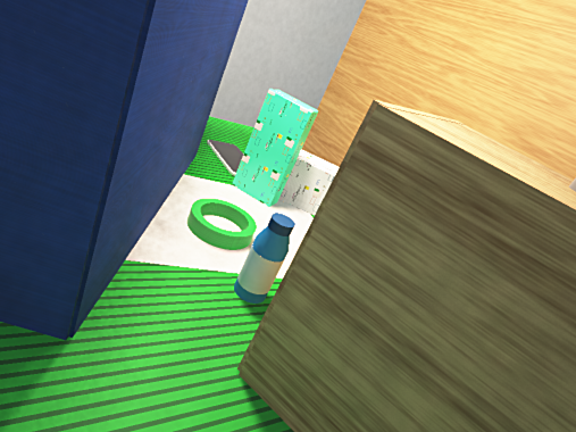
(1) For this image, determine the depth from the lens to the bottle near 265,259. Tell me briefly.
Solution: 46.8 cm.
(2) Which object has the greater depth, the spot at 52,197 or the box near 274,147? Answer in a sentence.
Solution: The box near 274,147 sits farther back.
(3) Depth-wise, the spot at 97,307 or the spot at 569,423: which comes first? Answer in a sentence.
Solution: It's the spot at 569,423.
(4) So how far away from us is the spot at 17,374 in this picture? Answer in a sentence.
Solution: It's roughly 31.3 cm from the lens.
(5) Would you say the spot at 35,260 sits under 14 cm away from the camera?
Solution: no
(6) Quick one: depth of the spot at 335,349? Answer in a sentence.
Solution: It's roughly 32.8 cm from the lens.
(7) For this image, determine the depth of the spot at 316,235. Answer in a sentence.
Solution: The camera is 32.3 cm from the spot at 316,235.
